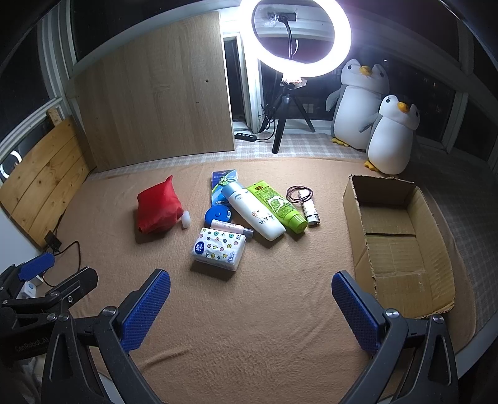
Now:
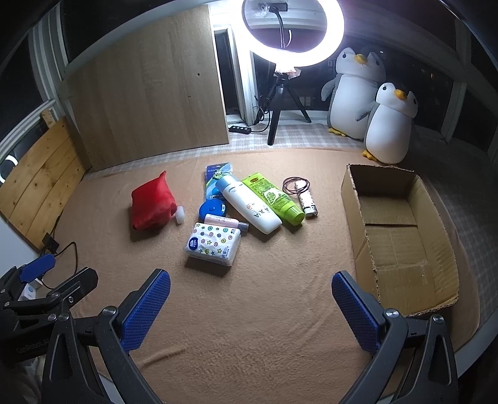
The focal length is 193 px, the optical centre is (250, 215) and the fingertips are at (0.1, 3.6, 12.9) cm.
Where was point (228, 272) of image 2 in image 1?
[233, 277]
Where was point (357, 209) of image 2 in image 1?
[358, 218]
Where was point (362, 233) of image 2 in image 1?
[363, 241]
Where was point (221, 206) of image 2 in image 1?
[227, 212]
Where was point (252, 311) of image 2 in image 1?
[255, 315]
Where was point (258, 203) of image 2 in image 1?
[262, 210]
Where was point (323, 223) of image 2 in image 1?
[325, 231]
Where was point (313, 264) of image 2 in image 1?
[315, 271]
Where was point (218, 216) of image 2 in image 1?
[224, 221]
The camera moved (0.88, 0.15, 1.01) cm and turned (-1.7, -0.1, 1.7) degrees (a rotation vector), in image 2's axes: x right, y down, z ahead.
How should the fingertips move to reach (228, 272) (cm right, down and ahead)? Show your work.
Same point in image 1: (233, 277)
Lens distortion: small
Corrected for the turn = (233, 277) rotated by (1.7, 0.1, -1.7) degrees = (235, 271)
Disparity in x = 235 - 228 = 7 px, too small to triangulate
Depth by eye ≈ 27.8 cm
Right of the camera ≈ -3.2 cm
Down from the camera ≈ 8.5 cm
From the fingertips = (right, down, depth) - fingertips = (-3.2, 8.5, 27.8) - (0.1, 3.6, 12.9) = (-3.3, 4.9, 14.9) cm
Would the fingertips close on that exact spot? no
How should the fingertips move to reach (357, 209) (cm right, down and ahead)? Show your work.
Same point in image 1: (358, 218)
Lens distortion: too large to triangulate
Depth by eye ≈ 25.1 cm
Right of the camera ≈ 15.7 cm
Down from the camera ≈ -1.0 cm
From the fingertips = (right, down, depth) - fingertips = (15.7, -1.0, 25.1) - (0.1, 3.6, 12.9) = (15.6, -4.6, 12.2) cm
Would the fingertips close on that exact spot? no
